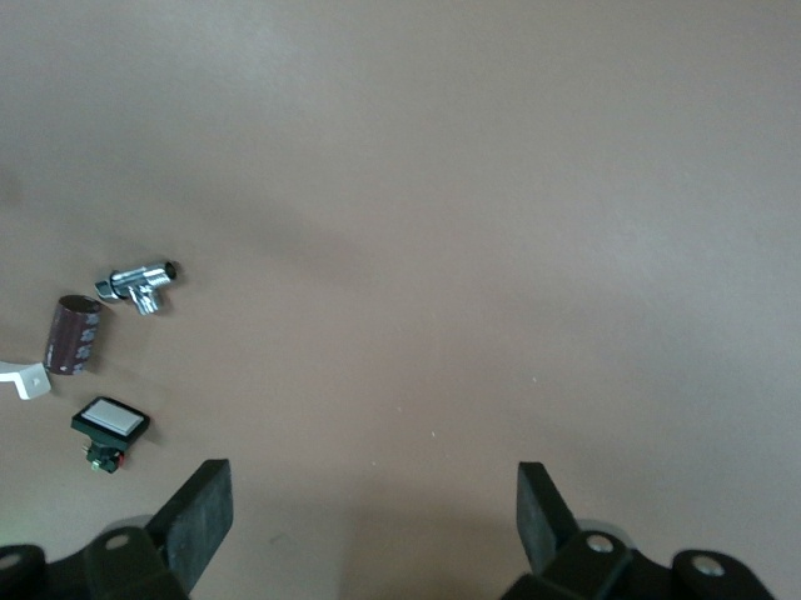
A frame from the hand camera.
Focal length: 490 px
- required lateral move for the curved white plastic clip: left
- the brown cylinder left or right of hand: left
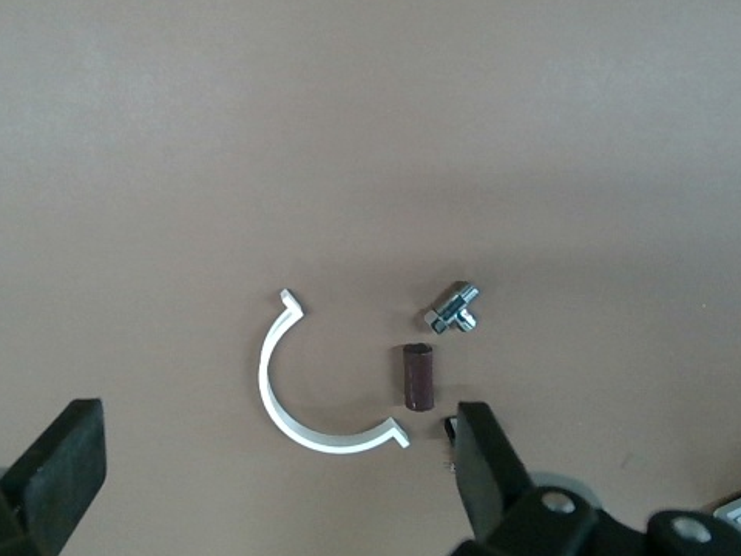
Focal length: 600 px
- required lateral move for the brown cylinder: right
